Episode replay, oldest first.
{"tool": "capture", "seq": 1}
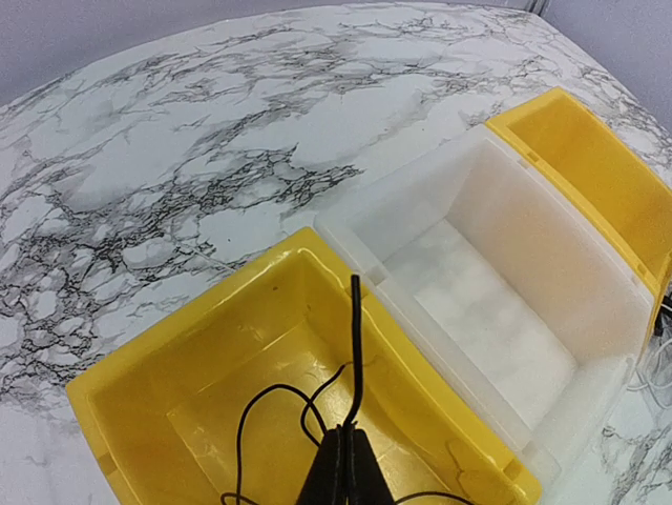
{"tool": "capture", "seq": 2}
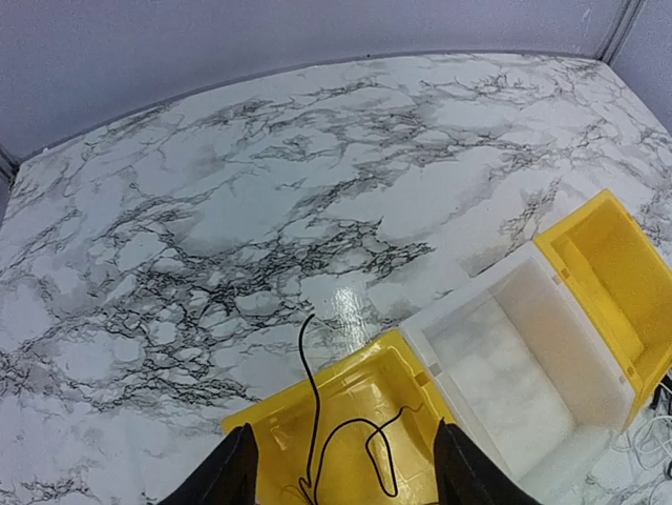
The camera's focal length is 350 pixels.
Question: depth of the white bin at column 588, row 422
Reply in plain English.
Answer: The depth of the white bin at column 588, row 422 is 8.7in.

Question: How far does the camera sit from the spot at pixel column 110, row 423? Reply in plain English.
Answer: The spot at pixel column 110, row 423 sits 9.7in from the camera.

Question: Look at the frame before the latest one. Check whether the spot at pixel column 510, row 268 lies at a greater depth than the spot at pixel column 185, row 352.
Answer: yes

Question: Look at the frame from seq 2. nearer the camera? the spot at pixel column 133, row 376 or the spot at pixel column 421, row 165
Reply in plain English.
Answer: The spot at pixel column 133, row 376 and the spot at pixel column 421, row 165 differ in depth, and the closer of them is the spot at pixel column 133, row 376.

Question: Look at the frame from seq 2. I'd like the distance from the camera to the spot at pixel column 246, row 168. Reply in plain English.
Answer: The camera depth at the spot at pixel column 246, row 168 is 14.5in.

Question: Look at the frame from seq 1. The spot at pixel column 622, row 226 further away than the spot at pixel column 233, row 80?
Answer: no

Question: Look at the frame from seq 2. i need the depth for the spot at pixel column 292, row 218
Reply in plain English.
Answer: The picture puts the spot at pixel column 292, row 218 at a depth of 13.3in.

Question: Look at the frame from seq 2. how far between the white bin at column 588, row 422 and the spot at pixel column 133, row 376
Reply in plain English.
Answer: Measured in 3D, the distance from the white bin at column 588, row 422 to the spot at pixel column 133, row 376 is 15.4in.

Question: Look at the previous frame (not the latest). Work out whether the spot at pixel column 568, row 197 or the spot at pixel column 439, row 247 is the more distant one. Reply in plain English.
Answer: Comparing the spot at pixel column 439, row 247 and the spot at pixel column 568, row 197, the more distant object is the spot at pixel column 439, row 247.

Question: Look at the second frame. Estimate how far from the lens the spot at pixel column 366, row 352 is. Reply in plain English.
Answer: In camera coordinates, the spot at pixel column 366, row 352 has a depth of 7.9in.

